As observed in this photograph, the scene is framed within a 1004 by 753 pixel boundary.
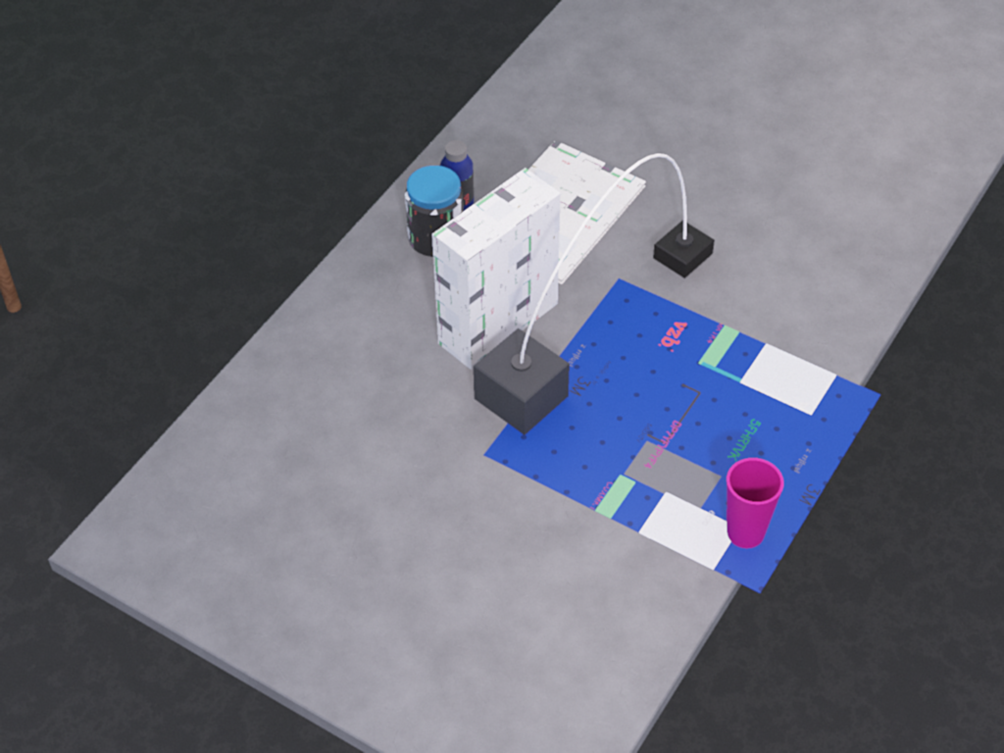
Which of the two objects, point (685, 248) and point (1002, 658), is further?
point (1002, 658)

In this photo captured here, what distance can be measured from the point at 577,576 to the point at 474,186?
26.67 inches

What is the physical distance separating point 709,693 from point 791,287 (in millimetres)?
826

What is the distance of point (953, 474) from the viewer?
3.185 metres

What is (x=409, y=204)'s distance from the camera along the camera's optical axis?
2.383 meters

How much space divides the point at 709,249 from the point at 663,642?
62.1 cm

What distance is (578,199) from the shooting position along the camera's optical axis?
8.208ft

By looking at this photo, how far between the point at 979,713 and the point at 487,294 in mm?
1233

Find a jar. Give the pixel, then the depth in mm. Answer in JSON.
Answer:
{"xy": [430, 205], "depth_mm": 2362}

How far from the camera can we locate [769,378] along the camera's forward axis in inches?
90.80

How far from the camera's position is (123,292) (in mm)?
3473

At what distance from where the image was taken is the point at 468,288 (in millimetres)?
2191

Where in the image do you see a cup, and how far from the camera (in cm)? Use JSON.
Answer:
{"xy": [751, 500], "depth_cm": 214.1}

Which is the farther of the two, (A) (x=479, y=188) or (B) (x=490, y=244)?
(A) (x=479, y=188)

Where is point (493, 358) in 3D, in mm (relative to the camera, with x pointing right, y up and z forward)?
(-11, 23, 2237)

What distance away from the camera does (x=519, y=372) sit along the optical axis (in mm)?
2223

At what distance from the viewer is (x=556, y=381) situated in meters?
2.233

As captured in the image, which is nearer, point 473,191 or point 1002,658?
point 473,191

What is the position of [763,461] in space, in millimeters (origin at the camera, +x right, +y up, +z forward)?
(314, -102, 2087)
